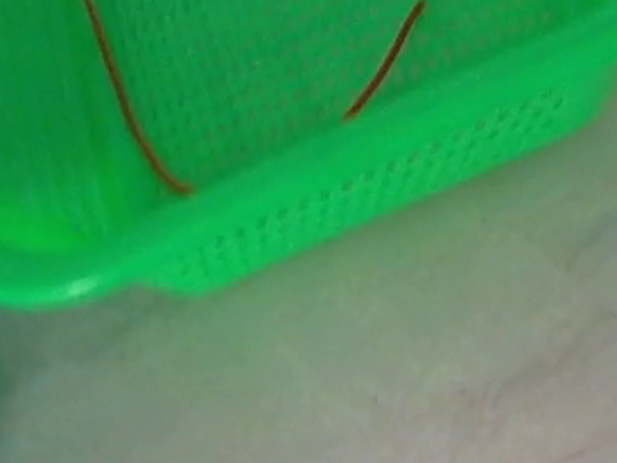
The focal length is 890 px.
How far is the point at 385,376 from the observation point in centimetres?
30.3

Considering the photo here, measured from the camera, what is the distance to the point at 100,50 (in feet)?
1.312

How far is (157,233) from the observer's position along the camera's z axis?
9.55 inches

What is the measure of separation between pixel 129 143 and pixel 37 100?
0.138ft

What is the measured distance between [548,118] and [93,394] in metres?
0.194

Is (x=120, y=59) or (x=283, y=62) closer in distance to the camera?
(x=283, y=62)

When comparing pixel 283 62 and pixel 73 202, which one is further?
pixel 283 62

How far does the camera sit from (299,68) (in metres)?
0.364

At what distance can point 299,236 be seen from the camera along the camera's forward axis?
30.1cm

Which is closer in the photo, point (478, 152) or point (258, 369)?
point (478, 152)

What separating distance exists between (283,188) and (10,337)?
176 mm

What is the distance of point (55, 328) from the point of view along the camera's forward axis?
357 millimetres

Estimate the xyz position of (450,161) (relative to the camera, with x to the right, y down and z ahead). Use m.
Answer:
(0.046, -0.022, 0.284)

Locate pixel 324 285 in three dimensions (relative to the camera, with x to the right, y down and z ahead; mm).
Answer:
(6, 20, 325)

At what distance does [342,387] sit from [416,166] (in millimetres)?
83

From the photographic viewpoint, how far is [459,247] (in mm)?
314

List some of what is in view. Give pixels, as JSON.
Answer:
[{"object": "thin red-orange wire", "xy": [107, 62]}]

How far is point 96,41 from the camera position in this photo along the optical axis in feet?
1.323
